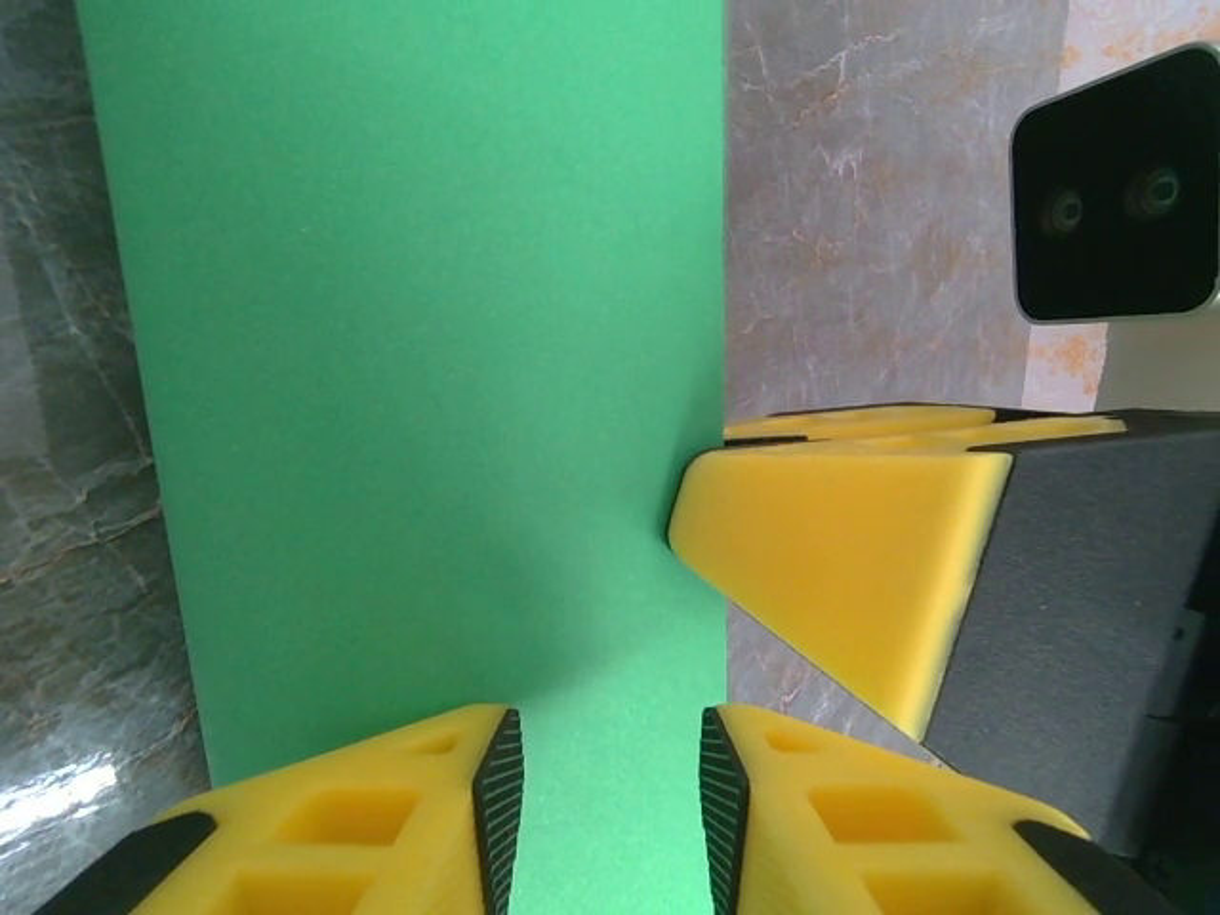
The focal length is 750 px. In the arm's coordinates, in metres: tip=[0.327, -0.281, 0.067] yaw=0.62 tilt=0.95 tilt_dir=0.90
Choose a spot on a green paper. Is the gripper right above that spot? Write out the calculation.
Green paper: pixel (422, 227)
Going straight down, the gripper lands at: (537, 705)
Offset right in the picture ~ -0.007 m
Offset up in the picture ~ 0.062 m
Picture right, in the arm's axes = (cos(yaw), sin(yaw)) = (cos(0.62), sin(0.62)) = (0.814, 0.581)
Picture up, in the arm's axes = (-sin(yaw), cos(yaw)) = (-0.581, 0.814)
Move = offset right * picture right + offset up * picture up = -0.007 * (0.814, 0.581) + 0.062 * (-0.581, 0.814) = (-0.042, 0.046) m
New position = tip + move = (0.327, -0.281) + (-0.042, 0.046) = (0.285, -0.235) m
Length of the move = sqrt((-0.042)**2 + 0.046**2) = 0.062 m
Lined up (within 0.02 m)? 0.062 >= 0.02, so no
